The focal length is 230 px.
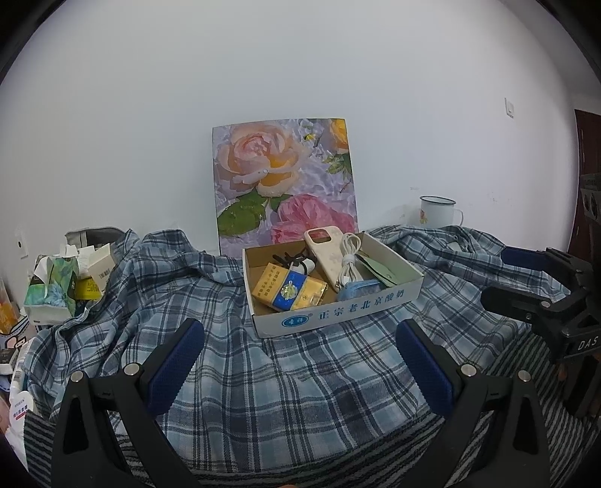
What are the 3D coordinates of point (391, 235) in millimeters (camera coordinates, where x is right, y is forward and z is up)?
(192, 461, 38)

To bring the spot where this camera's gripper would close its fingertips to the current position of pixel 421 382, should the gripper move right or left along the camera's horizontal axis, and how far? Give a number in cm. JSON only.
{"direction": "right", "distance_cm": 5.0}

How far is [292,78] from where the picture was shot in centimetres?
44.0

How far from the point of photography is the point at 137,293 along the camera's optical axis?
317 mm

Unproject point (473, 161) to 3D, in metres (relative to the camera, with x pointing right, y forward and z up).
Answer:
(0.654, 0.638, 0.345)

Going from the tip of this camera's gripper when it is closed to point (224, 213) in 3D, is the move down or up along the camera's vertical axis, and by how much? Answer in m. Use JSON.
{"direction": "up", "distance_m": 0.116}

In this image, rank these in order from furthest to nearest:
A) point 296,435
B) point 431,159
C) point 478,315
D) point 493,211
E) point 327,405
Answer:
point 493,211 → point 431,159 → point 478,315 → point 327,405 → point 296,435

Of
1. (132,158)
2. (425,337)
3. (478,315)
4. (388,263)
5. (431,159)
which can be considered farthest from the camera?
(431,159)

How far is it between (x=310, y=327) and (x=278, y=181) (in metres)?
0.311

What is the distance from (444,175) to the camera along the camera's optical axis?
0.629 m

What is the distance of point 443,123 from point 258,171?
619 mm

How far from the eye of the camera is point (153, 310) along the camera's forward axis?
11.29 inches

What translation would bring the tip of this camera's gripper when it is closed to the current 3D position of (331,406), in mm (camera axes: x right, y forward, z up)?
(28, 42, -102)

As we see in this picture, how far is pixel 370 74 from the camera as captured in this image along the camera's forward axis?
468 millimetres

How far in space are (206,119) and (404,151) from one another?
0.533 metres

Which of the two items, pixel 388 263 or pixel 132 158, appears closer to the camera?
pixel 388 263

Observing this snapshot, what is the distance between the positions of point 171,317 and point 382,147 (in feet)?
2.027

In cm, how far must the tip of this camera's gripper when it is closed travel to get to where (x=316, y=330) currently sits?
15.0

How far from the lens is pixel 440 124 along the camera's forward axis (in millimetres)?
561

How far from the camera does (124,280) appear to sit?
27.8 cm

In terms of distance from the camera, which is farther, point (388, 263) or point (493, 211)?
point (493, 211)

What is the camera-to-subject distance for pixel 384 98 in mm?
502

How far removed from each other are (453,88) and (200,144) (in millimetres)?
843

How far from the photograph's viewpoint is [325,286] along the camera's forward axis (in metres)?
0.286

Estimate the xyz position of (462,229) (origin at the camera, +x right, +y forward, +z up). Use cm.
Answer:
(41.1, 47.9, 5.9)

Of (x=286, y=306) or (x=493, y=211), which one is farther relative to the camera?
(x=493, y=211)

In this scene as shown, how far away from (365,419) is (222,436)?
120 millimetres
